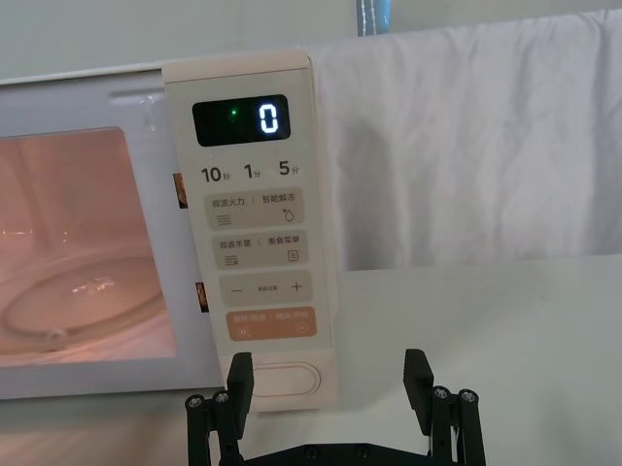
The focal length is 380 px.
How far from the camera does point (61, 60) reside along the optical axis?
0.750 meters

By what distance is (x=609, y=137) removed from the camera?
52.0 cm

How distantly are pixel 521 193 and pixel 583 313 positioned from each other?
0.227 meters

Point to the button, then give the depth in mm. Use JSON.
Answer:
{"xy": [287, 378], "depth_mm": 267}

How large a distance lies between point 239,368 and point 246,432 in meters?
0.149

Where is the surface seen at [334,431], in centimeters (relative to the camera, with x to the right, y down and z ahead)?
(1.8, 14.2, 27.5)

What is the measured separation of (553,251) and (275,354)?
51.4 centimetres

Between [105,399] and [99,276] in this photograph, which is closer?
[105,399]

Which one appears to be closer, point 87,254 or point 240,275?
point 240,275

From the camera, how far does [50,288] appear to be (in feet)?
1.438

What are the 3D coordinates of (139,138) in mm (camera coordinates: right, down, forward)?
(-96, -55, 215)

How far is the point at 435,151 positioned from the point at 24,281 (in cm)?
56.4

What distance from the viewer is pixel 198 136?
21.3 centimetres

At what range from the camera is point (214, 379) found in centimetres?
27.0

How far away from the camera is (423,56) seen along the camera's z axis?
0.504 m

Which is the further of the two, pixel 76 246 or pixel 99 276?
pixel 76 246

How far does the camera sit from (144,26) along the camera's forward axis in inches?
28.28

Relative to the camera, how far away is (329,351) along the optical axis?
261mm
